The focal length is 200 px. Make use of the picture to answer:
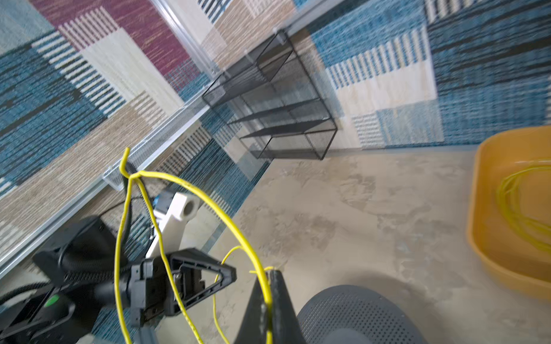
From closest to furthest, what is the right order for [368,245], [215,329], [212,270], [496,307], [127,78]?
[212,270] → [496,307] → [368,245] → [215,329] → [127,78]

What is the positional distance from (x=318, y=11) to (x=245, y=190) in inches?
26.37

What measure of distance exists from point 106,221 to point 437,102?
0.92 metres

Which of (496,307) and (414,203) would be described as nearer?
(496,307)

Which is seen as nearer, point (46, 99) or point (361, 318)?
point (361, 318)

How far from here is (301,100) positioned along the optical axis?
25.82 inches

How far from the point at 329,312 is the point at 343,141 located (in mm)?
486

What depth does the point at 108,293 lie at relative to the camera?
9.63 inches

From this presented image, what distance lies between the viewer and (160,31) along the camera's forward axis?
66.5 centimetres

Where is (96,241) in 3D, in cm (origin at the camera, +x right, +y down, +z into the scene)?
(-22.4, 8.2, 24.3)

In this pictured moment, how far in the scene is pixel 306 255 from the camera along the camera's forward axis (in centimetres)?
48.5

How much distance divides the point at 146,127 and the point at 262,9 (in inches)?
19.18

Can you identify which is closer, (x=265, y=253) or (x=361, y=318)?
(x=361, y=318)

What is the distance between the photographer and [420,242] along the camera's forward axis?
1.221 feet

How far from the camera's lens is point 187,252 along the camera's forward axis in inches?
10.22

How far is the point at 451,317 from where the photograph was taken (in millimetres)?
290

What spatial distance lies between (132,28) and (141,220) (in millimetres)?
574

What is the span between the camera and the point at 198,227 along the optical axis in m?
0.77

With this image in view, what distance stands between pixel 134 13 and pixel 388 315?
0.95 m

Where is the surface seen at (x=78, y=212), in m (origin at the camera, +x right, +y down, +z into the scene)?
(-0.554, 0.106, 0.545)

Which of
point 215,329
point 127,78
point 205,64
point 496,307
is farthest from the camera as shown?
point 205,64

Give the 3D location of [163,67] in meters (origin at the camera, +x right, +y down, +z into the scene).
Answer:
(-0.386, -0.338, 0.675)

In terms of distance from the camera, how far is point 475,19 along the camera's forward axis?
0.33m
